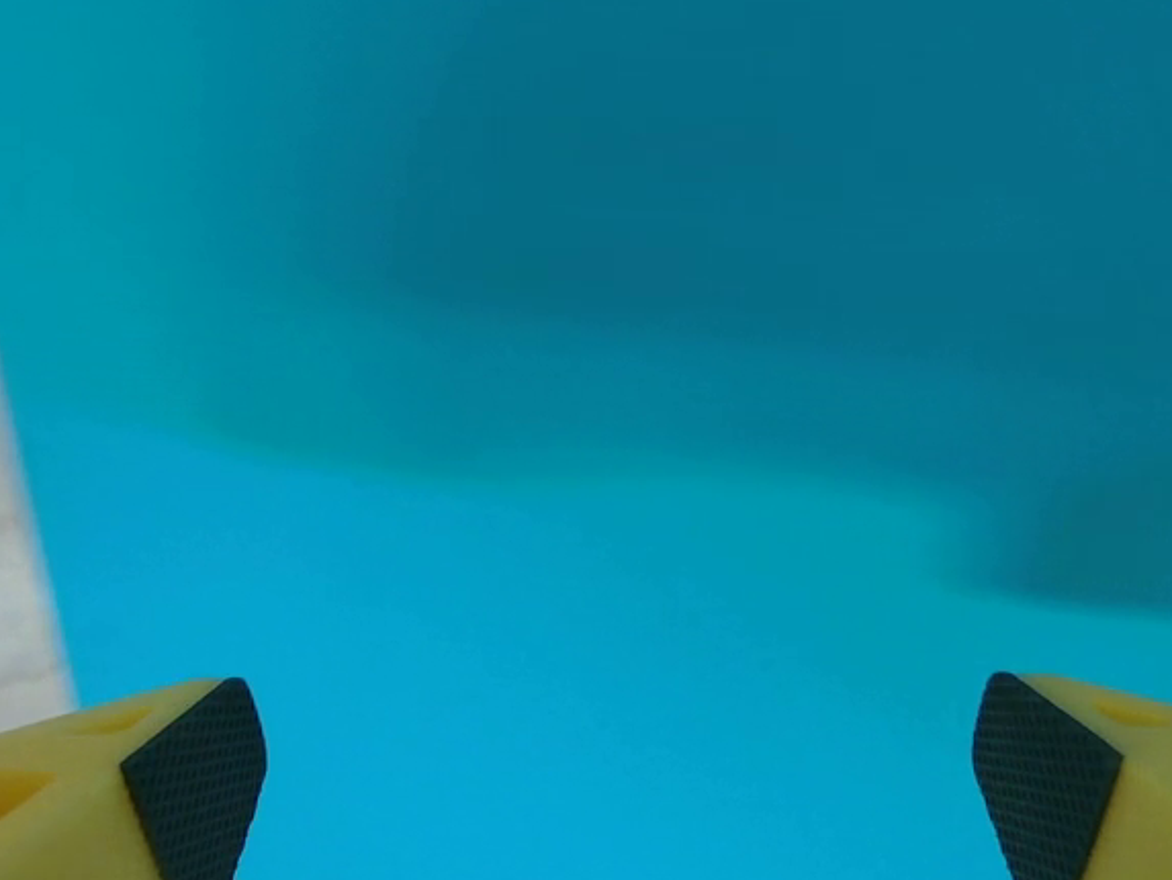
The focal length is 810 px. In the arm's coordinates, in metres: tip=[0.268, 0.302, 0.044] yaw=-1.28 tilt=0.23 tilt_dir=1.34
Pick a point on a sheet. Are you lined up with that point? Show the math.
Sheet: at (614, 434)
Where the gripper would land: (652, 592)
Offset right in the picture ≈ -0.005 m
Offset up in the picture ≈ 0.025 m
Picture right, in the arm's axes = (cos(yaw), sin(yaw)) = (cos(-1.28), sin(-1.28)) = (0.287, -0.958)
Picture up, in the arm's axes = (-sin(yaw), cos(yaw)) = (0.958, 0.287)
Move = offset right × picture right + offset up × picture up = -0.005 × (0.287, -0.958) + 0.025 × (0.958, 0.287) = (0.023, 0.012) m
Target = tip + move = (0.268, 0.302) + (0.023, 0.012) = (0.291, 0.314) m
Distance to move = √(0.023² + 0.012²) = 0.026 m
Lined up (within 0.02 m)? 0.026 ≥ 0.02, so no
